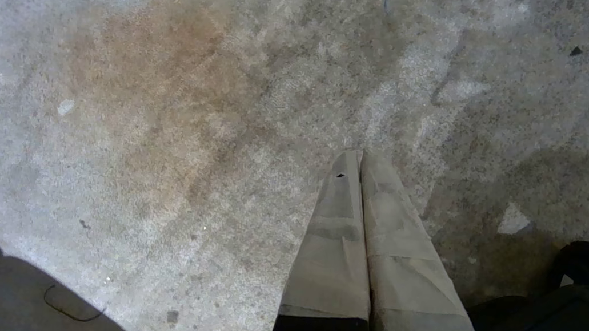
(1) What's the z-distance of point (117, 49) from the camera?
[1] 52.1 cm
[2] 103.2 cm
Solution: 1
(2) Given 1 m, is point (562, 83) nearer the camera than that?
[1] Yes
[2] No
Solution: 1
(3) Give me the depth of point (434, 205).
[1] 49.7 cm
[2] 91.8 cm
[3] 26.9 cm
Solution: 1
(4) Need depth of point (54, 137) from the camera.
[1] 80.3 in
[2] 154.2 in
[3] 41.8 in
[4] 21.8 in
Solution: 4
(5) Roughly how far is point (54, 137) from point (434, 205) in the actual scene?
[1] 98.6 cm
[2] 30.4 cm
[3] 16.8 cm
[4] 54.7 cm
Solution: 4
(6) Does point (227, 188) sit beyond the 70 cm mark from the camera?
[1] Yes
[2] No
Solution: 2
